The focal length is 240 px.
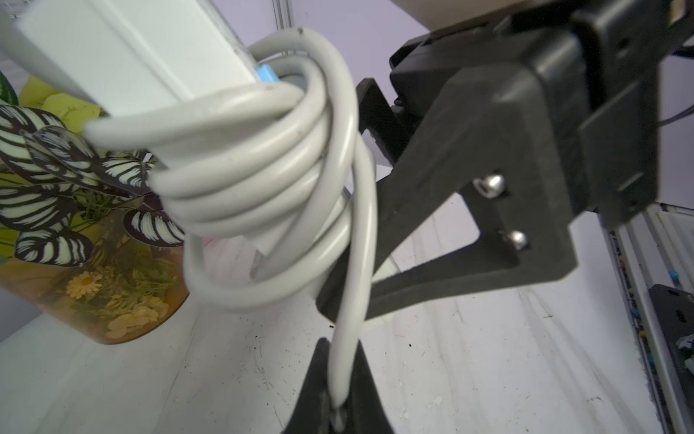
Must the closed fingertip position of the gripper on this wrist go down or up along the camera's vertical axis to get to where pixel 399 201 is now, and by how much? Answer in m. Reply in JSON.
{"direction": "up", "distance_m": 0.053}

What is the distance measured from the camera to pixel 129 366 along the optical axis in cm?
29.6

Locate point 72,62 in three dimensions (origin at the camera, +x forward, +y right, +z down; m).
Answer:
(0.049, -0.054, -0.028)

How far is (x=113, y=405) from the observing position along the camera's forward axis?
267 millimetres

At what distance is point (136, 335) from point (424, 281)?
0.400m

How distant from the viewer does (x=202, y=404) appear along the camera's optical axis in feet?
0.863

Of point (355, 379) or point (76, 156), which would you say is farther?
point (76, 156)

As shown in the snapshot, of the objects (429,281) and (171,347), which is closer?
(429,281)

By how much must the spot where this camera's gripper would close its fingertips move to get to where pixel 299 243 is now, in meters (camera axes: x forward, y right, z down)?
(-0.032, -0.011, -0.043)

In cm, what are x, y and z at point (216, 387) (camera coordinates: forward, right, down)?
(27.5, -14.1, 18.3)

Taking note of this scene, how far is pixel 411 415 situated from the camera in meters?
0.245

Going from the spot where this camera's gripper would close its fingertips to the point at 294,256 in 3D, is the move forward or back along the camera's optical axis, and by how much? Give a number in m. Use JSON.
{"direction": "back", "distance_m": 0.030}

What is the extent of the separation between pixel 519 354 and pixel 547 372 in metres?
0.026

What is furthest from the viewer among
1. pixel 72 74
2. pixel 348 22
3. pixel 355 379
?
pixel 348 22

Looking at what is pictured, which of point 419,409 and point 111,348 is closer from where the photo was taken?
point 419,409

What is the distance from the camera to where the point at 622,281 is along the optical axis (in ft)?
1.110

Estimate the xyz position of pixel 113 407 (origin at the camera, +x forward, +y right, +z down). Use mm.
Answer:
(266, -250, 199)

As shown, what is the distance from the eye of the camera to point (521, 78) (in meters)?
0.048

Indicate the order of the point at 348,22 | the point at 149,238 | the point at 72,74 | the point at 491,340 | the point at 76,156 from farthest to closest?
the point at 348,22
the point at 491,340
the point at 149,238
the point at 76,156
the point at 72,74

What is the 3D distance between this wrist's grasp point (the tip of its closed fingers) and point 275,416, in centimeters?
22.5

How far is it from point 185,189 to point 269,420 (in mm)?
283

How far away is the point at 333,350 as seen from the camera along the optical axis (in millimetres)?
70

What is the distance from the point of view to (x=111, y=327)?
0.972 ft

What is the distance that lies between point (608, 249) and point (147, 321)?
0.677 m

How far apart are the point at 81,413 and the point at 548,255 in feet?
1.439

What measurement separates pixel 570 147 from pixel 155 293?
1.344 feet

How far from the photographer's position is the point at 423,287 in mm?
82
